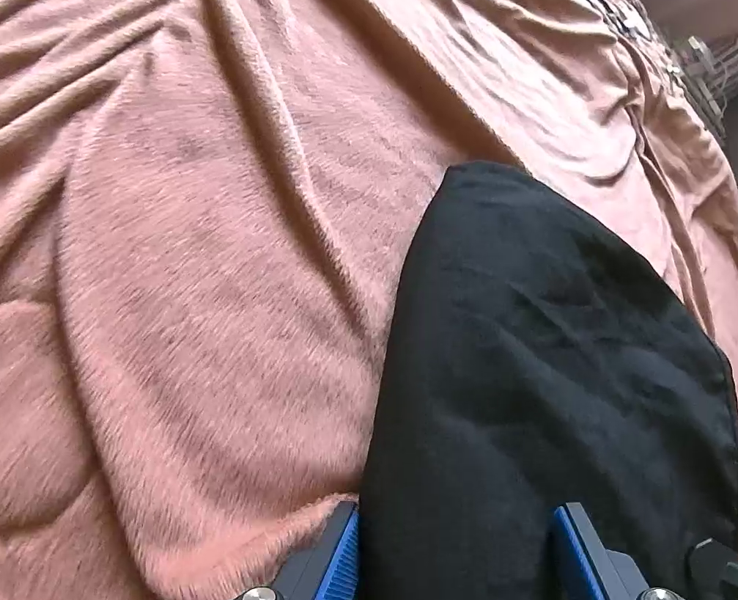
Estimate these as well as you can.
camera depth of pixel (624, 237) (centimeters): 24.9
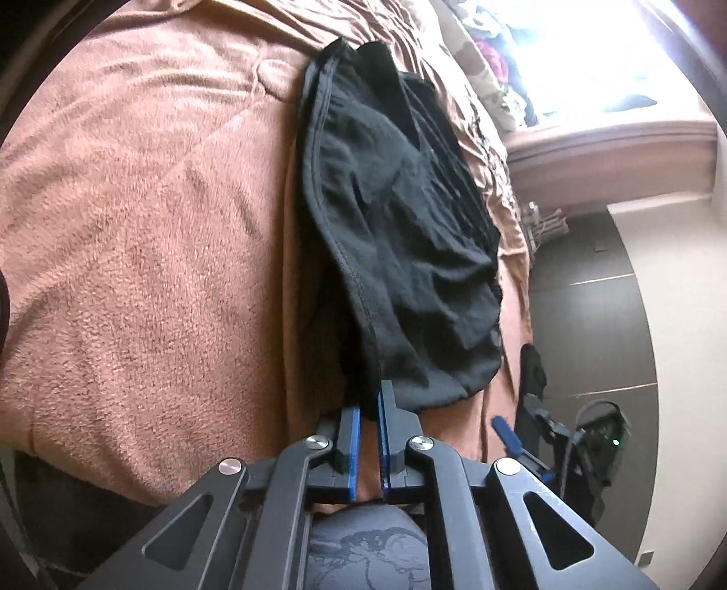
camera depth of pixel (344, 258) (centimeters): 12.3
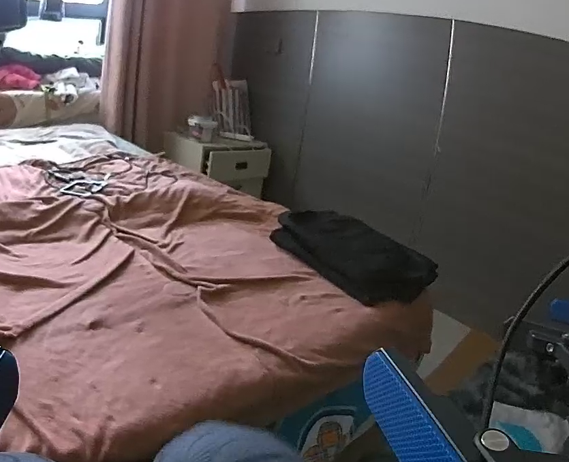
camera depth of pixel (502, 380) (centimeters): 114.3
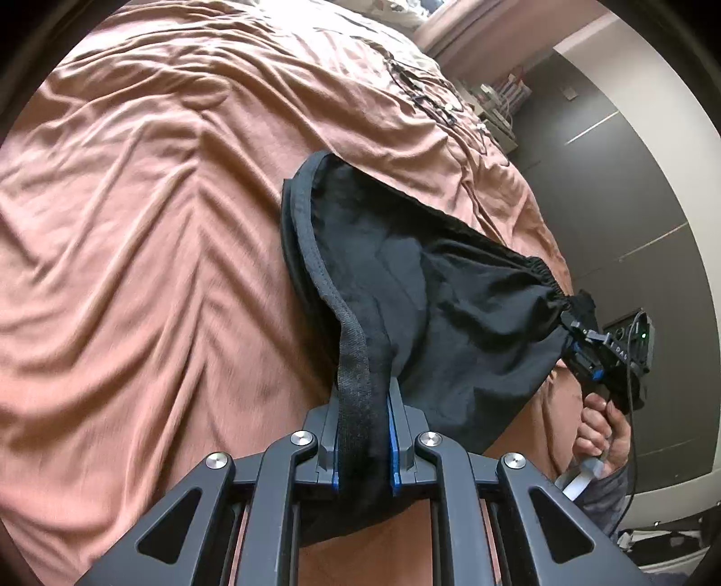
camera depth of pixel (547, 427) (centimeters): 31.3
